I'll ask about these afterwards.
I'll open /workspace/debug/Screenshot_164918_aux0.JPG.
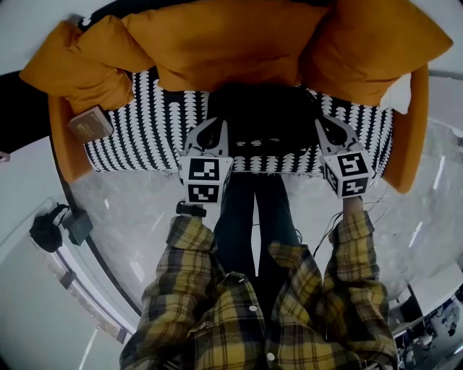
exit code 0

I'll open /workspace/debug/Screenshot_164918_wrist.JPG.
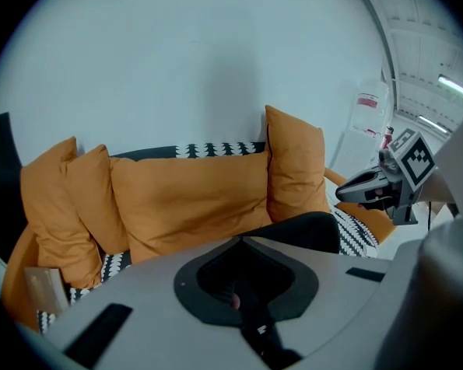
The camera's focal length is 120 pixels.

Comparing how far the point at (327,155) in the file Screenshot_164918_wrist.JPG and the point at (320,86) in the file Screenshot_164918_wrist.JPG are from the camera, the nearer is the point at (320,86) in the file Screenshot_164918_wrist.JPG.
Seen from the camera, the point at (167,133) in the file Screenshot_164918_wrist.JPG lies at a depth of 15 in.
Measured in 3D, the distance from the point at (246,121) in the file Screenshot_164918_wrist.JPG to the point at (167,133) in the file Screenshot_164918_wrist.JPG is 12 in.
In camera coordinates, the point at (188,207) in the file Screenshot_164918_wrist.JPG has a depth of 12 in.
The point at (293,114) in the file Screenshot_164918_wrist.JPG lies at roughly 19 in from the camera.
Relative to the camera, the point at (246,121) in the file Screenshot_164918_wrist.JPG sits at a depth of 17 in.
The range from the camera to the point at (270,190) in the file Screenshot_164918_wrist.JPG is 17 in.
